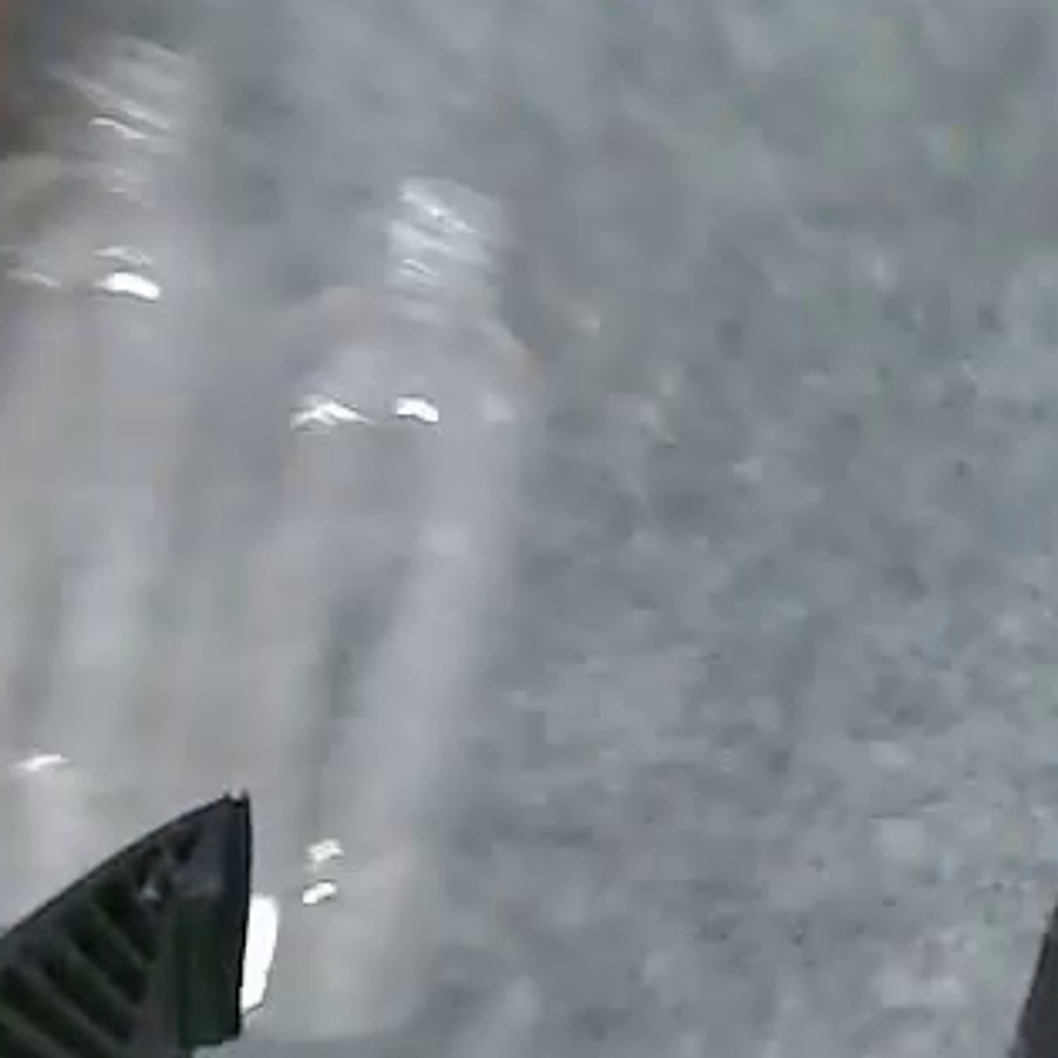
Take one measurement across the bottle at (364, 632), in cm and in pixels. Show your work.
True size ~ 13.9 cm
Edge pixels: (286, 1033), (452, 187)
Apparent size = sqrt((452 - 286)**2 + (1033 - 187)**2) = 862 px
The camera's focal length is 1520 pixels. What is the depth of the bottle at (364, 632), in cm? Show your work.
Depth = focal length * true size / apparent size = 1520 * 13.9 / 862 = 24.5 cm
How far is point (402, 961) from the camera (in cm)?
25.0
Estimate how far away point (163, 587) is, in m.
0.24
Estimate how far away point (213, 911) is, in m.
0.12
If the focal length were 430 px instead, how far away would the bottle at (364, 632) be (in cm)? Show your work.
Depth = focal length * true size / apparent size = 430 * 13.9 / 862 = 6.9 cm
